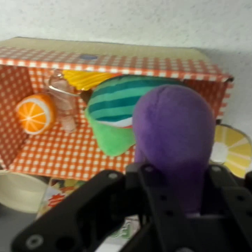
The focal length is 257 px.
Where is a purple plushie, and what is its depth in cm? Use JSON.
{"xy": [173, 129], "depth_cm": 12.9}
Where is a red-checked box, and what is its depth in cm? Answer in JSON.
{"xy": [61, 64], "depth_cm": 22.7}
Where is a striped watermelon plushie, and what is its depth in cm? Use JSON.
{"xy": [118, 101], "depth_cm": 23.2}
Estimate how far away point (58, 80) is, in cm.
35.2
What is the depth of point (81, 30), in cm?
30.8
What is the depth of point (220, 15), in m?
0.28
